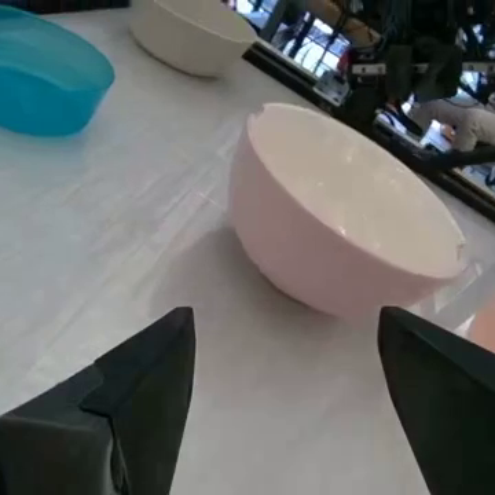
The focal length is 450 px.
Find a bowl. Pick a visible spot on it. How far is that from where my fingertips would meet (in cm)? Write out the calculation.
Where the fingertips would meet: pixel (287, 330), depth ≈ 11.0 cm
Bowl: pixel (396, 245), depth ≈ 36.0 cm
Ahead = object depth - fingertip depth = 36.0 - 11.0 = 25.0 cm
Right of the fingertips ≈ 11.2 cm
Down from the fingertips ≈ -2.5 cm
Straight-line distance = √(ahead² + right² + down²) = √(25.0² + 11.2² + (-2.5)²) = 27.5 cm
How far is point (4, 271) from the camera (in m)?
0.24
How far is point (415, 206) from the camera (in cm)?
37.9
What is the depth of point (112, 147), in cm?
38.3
